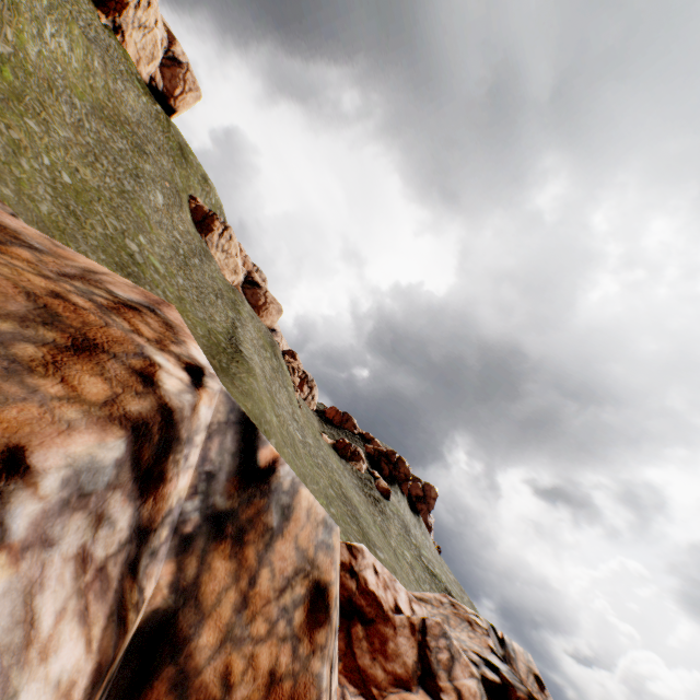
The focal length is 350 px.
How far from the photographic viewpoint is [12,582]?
1.65m

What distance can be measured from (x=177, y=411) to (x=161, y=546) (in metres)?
1.18

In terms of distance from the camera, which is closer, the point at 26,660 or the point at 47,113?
the point at 26,660

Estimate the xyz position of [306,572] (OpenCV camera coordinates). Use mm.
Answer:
(-566, 2914, 4582)

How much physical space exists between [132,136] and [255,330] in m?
28.6

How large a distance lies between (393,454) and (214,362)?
153ft

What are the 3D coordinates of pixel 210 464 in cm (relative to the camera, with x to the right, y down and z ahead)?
(-147, 120, 368)

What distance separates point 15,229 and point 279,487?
13.3 ft

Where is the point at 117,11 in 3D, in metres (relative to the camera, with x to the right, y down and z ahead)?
(-36.65, -53.38, 55.19)

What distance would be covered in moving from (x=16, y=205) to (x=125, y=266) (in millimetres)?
7519

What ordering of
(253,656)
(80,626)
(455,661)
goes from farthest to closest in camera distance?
(455,661) > (253,656) > (80,626)

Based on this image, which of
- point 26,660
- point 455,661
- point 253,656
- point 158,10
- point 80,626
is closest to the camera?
point 26,660

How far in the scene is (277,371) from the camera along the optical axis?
48000 millimetres

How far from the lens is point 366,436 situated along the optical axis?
69.5m

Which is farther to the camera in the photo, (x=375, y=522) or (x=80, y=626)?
(x=375, y=522)

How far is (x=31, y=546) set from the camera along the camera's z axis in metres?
1.80

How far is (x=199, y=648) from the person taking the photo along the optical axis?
320 centimetres

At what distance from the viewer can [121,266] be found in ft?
79.2

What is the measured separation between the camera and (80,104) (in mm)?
32562

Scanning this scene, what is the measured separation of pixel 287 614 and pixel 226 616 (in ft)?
2.99

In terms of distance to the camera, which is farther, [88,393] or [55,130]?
[55,130]

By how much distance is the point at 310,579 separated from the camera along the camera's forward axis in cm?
460

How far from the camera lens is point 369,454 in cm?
6341
